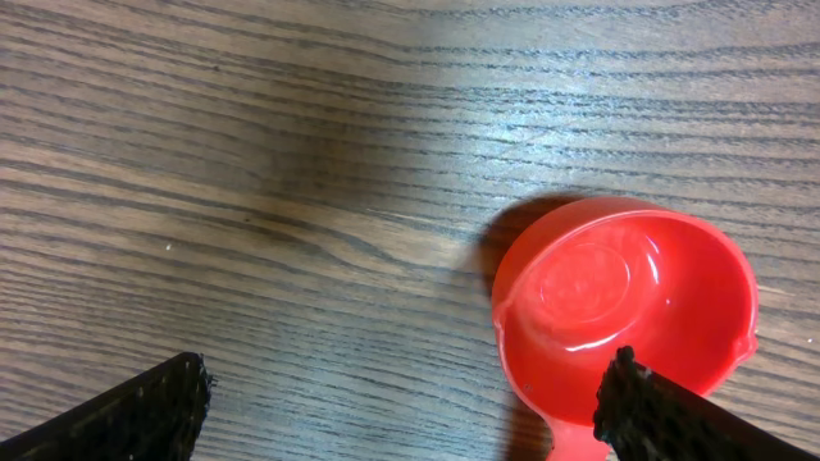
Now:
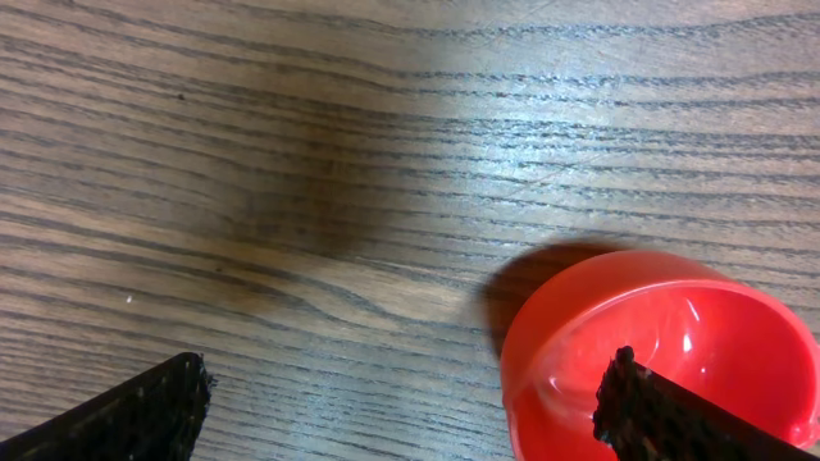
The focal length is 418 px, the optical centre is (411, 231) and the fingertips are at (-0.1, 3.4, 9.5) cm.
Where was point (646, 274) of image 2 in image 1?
[608, 210]
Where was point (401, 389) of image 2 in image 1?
[405, 328]
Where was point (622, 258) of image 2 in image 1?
[590, 201]
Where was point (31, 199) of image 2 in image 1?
[86, 158]
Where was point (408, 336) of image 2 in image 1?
[412, 279]
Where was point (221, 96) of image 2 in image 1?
[250, 68]
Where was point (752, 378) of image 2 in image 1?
[705, 305]
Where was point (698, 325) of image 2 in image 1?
[662, 263]
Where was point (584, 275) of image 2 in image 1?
[559, 216]
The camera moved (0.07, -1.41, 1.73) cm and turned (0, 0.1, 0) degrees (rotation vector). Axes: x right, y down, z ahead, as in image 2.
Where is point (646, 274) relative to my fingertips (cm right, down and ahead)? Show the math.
In image 1: (608, 210)
Lens distortion: small
Without the rotation = (608, 210) rotated by (0, -0.1, 0) degrees = (607, 210)
Parallax in y = 210 - 274 = -64 px
Pixels from centre = 210 - 231 = -21 px
Depth = (focal length * move down - pixels from centre * move ahead) / parallax = (418 * (-1.41) - (-21) * 1.73) / (-64) = (-589.38 - (-36.33)) / (-64) = -553.05 / (-64) = 8.6 cm
Right of the camera = (x - centre x) * depth / focal length = (646 - 411) * 8.6 / 418 = 4.8 cm
Down from the camera = (y - centre y) * depth / focal length = (274 - 231) * 8.6 / 418 = 0.9 cm
From the fingertips = (right, down, depth) - fingertips = (4.8, 0.9, 8.6) - (-0.1, 3.4, 9.5) = (4.9, -2.5, -0.9) cm
If I closed now, would that point be between the fingertips? no
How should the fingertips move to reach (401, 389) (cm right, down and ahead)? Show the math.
In image 1: (405, 328)
Lens distortion: small
Without the rotation = (405, 328) rotated by (0, -0.1, 0) degrees = (404, 328)
Parallax in y = 328 - 389 = -61 px
Pixels from centre = 328 - 231 = 97 px
Depth = (focal length * move down - pixels from centre * move ahead) / parallax = (418 * (-1.41) - 97 * 1.73) / (-61) = (-589.38 - 167.81) / (-61) = -757.19 / (-61) = 12.4 cm
Right of the camera = (x - centre x) * depth / focal length = (401 - 411) * 12.4 / 418 = -0.3 cm
Down from the camera = (y - centre y) * depth / focal length = (389 - 231) * 12.4 / 418 = 4.7 cm
From the fingertips = (right, down, depth) - fingertips = (-0.3, 4.7, 12.4) - (-0.1, 3.4, 9.5) = (-0.2, 1.3, 2.9) cm
If I closed now, would that point be between the fingertips? no
